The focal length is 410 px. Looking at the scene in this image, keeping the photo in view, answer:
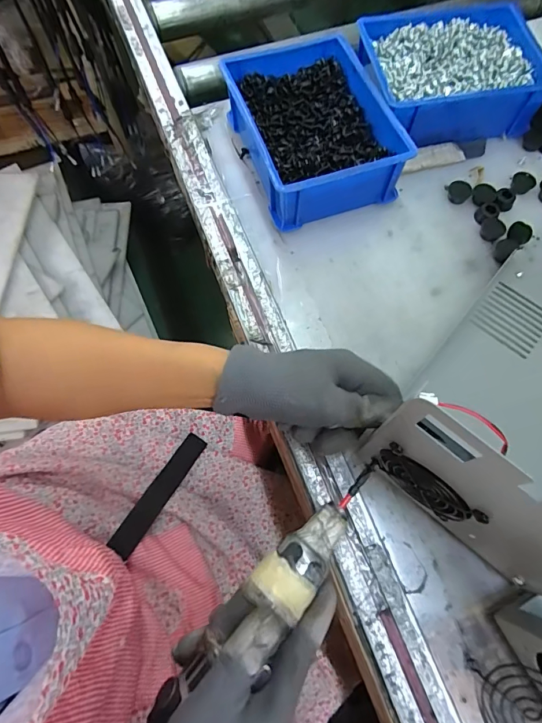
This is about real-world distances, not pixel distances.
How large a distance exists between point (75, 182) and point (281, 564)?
4.208 ft

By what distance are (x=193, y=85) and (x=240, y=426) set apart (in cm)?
46.1

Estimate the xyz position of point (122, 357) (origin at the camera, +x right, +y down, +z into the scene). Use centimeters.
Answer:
(-11.2, -0.3, 31.0)

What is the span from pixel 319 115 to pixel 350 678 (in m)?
0.591

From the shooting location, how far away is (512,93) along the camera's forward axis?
419 millimetres

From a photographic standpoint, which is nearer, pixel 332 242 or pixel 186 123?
pixel 332 242

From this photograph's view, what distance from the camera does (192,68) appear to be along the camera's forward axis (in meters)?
0.550

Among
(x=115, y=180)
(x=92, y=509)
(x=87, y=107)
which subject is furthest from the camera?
(x=115, y=180)

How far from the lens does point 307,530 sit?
283mm

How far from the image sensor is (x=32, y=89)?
1025mm

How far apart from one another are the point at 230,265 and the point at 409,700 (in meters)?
0.384

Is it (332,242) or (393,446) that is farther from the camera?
(332,242)

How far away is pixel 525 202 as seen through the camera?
0.438 metres

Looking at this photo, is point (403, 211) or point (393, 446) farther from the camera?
point (403, 211)

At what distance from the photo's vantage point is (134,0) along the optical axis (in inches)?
22.89

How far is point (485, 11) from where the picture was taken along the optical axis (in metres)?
0.468

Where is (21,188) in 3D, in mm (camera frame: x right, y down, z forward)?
(-580, -403, 967)

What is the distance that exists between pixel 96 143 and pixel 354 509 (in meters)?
1.292

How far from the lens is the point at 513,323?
1.215ft

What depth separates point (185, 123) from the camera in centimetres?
48.9

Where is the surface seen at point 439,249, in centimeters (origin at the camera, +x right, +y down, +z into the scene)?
(17.8, -11.8, 42.0)

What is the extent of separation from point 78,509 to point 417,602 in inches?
11.64

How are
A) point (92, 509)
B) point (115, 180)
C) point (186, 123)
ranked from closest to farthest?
point (92, 509)
point (186, 123)
point (115, 180)
